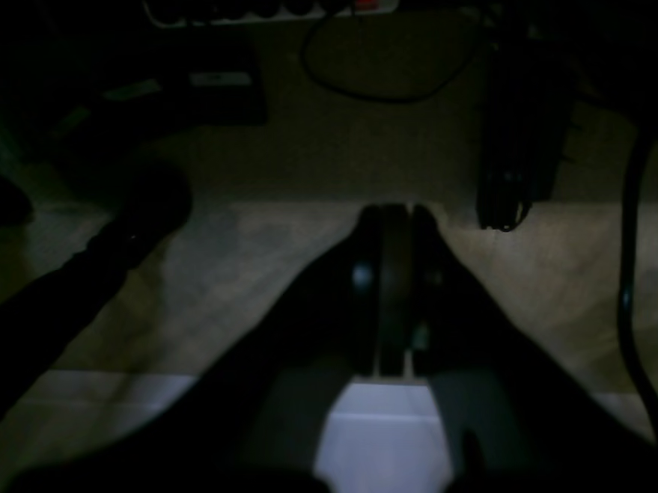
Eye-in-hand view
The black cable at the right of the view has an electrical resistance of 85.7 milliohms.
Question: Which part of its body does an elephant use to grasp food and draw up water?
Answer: An elephant uses its trunk to grasp food and draw up water.

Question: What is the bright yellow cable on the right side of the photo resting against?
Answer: The cable is black, not yellow.

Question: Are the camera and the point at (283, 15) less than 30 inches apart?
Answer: yes

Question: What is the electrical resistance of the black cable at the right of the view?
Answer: The electrical resistance of the black cable is 85.7 milliohms.

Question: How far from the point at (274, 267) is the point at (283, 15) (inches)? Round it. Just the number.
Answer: 23

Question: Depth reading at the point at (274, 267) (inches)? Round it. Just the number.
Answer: 38

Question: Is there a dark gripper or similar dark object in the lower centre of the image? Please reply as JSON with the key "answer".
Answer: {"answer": "yes"}

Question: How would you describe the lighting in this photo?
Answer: Very dim and underexposed.

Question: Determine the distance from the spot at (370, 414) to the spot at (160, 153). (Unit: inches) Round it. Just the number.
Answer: 35

